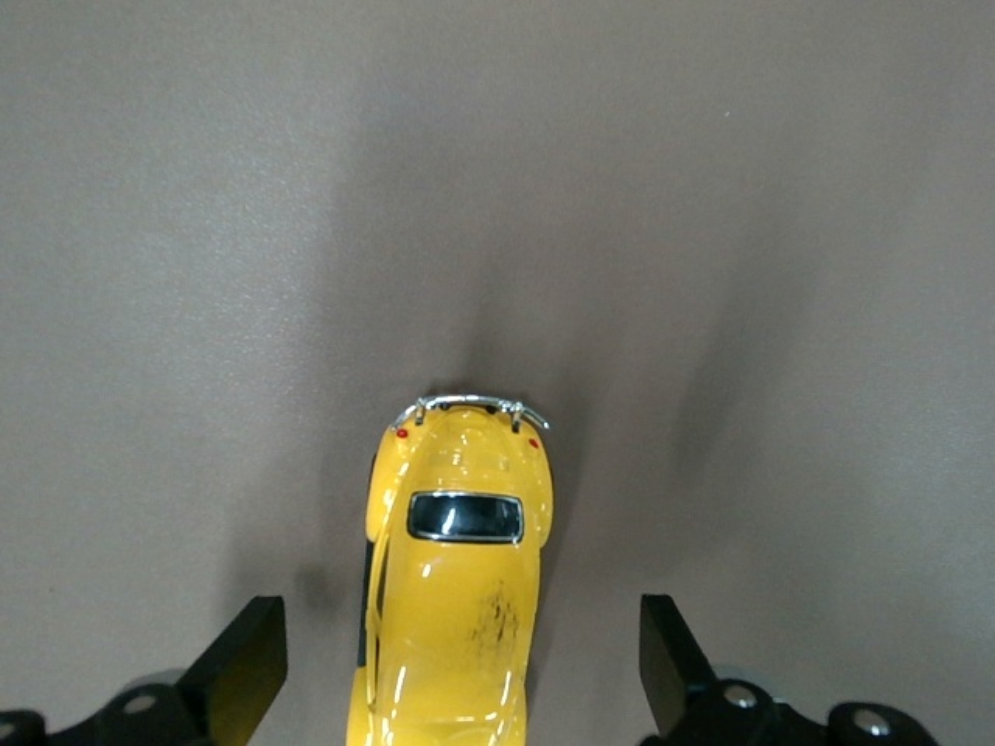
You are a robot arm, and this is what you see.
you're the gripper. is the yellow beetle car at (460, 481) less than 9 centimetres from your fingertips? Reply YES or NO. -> YES
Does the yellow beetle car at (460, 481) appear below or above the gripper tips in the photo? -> above
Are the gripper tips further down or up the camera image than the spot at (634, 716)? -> up
